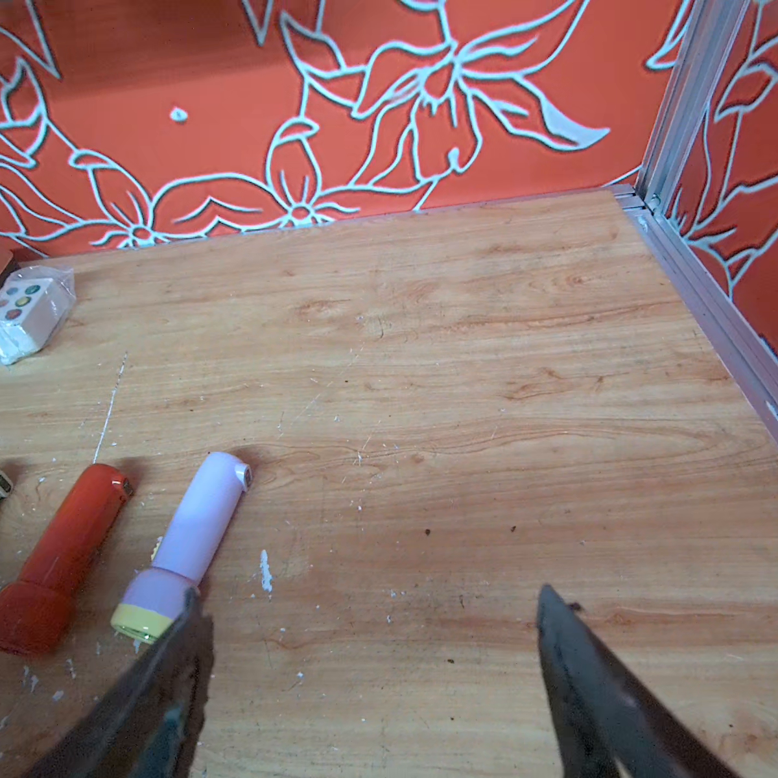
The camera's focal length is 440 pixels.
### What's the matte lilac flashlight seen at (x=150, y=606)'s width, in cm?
~3.5 cm

